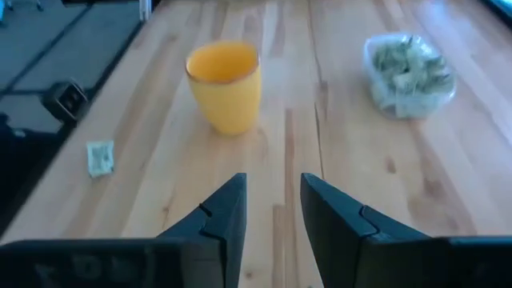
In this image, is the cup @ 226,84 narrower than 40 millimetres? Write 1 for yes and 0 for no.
0
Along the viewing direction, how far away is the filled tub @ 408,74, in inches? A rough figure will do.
13 inches
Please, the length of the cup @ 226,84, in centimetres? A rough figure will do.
12 centimetres
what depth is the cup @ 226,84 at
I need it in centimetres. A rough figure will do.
28 centimetres
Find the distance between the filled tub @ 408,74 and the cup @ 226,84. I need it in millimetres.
238 millimetres
